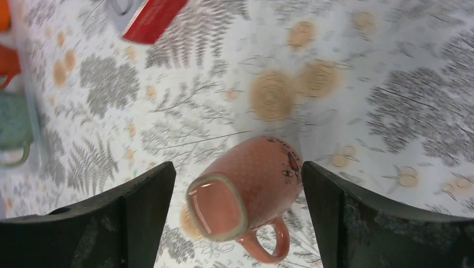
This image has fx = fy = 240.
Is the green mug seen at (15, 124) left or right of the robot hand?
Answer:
Going by the photo, left.
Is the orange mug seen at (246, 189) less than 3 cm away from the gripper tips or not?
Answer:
Yes.
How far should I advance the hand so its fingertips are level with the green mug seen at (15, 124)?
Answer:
Around 18.7 cm to go.
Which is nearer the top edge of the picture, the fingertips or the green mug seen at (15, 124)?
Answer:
The green mug seen at (15, 124) is nearer the top of the picture than the fingertips.
